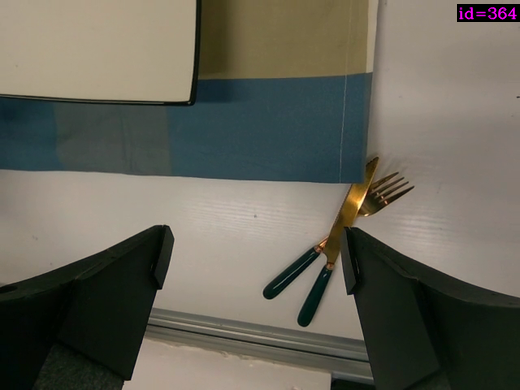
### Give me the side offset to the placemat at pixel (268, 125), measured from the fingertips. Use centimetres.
0.6 cm to the right

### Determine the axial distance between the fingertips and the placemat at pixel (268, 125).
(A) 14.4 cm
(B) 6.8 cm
A

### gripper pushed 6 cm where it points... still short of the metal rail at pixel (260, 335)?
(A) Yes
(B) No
B

